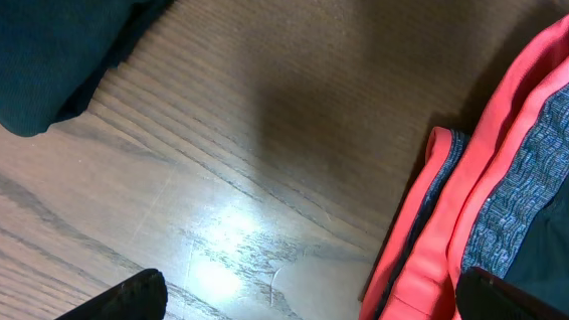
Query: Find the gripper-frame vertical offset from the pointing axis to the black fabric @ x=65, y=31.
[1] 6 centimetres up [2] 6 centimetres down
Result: [1] 6 centimetres up
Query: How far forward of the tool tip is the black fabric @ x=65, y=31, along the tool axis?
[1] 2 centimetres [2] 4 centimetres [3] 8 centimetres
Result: [3] 8 centimetres
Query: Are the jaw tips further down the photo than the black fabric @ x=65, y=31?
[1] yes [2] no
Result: [1] yes
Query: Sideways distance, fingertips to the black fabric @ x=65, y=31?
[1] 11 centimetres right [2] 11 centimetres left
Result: [2] 11 centimetres left
